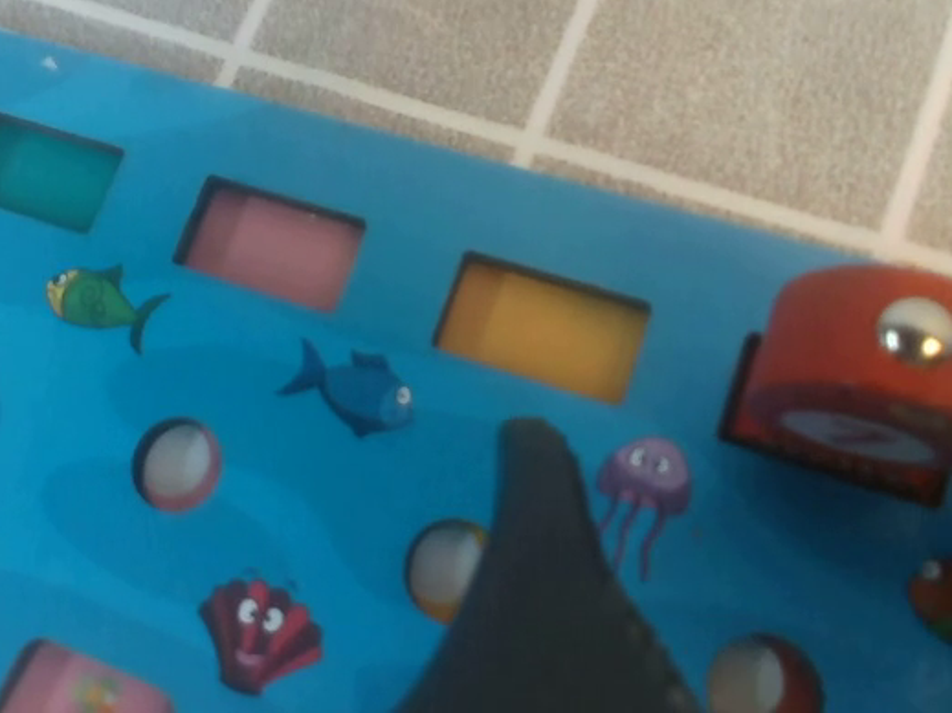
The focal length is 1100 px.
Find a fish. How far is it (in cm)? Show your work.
Position in the image: (362, 391)
Opposite edges: (303, 361), (412, 419)
Size in pixels = sqrt((412 - 303)**2 + (419 - 361)**2) = 123 px
Physical size ~ 1.7 cm
Distance from the camera = focal length * physical size / size in pixels = 1100 * 1.7 / 123 = 15.2 cm
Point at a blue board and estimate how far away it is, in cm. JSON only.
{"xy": [0, 506], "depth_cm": 15.2}
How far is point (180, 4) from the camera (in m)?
0.18
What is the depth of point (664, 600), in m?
0.13
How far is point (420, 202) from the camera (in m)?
0.15
